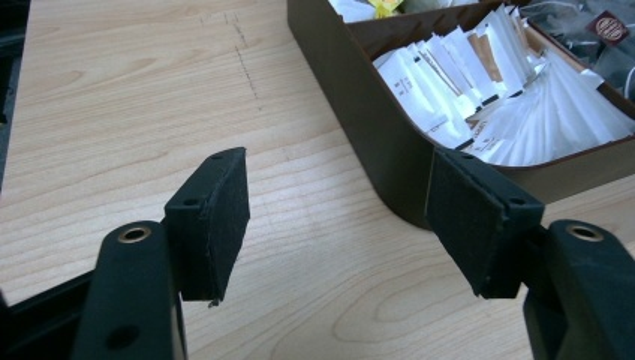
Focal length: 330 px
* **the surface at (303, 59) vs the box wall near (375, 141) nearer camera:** box wall near (375, 141)
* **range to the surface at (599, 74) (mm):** 185
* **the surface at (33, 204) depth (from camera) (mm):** 175
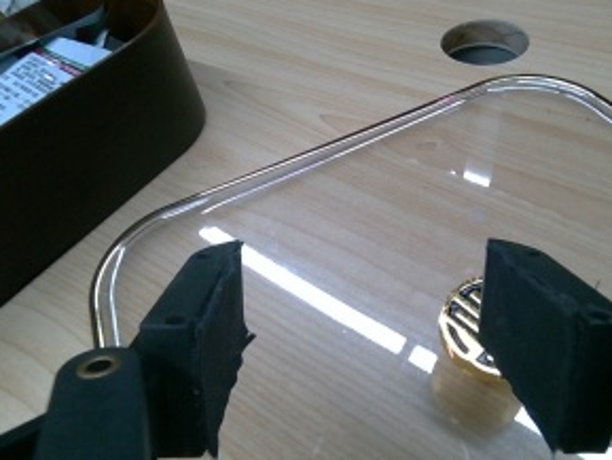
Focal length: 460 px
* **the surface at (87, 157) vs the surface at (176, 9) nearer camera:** surface at (87, 157)
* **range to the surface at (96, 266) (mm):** 212
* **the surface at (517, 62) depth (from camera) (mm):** 253
